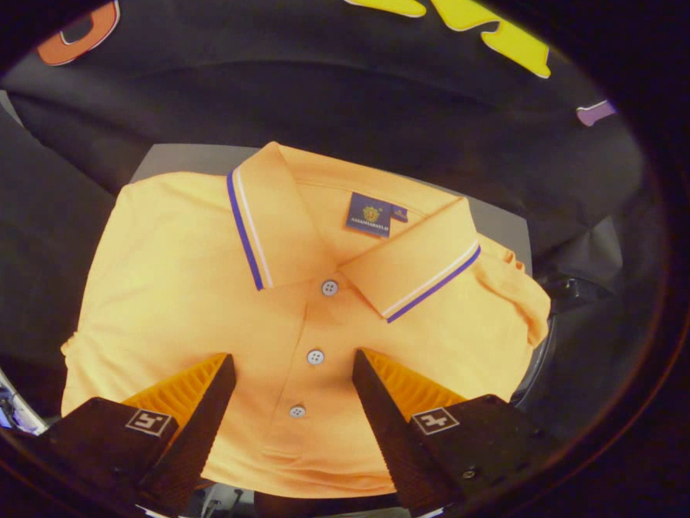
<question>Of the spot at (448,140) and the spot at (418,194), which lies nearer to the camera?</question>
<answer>spot at (418,194)</answer>
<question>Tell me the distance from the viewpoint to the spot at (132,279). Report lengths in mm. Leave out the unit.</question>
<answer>122</answer>
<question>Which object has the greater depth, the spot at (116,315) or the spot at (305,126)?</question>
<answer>spot at (305,126)</answer>
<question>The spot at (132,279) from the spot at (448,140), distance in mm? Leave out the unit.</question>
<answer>690</answer>
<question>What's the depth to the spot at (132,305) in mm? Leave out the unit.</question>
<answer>117</answer>
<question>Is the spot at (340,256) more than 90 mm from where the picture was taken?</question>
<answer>Yes.</answer>
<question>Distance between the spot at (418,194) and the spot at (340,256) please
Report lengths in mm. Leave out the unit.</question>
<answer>78</answer>
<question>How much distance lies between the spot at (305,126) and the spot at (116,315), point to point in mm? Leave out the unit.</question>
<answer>577</answer>
